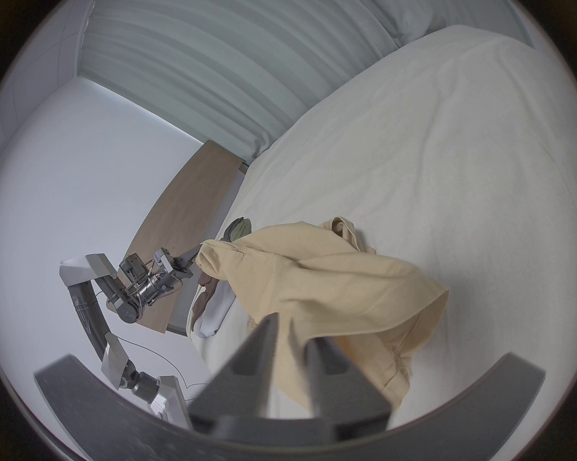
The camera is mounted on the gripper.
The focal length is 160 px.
I'm trying to figure out how much farther back the surface at (212, 330) is than the surface at (339, 184). Any idea?
by 10.3cm
What's the camera's distance to the surface at (263, 120)?
109.7cm or so.
How long would a straight line from the surface at (221, 99) to the surface at (162, 150) be?
Close to 64.4cm.
Need the closer of the surface at (162, 150) and the surface at (229, 274) to the camera.
That would be the surface at (229, 274).
Tell me the distance between the camera and the surface at (184, 122).
Somewhere near 105.7cm.
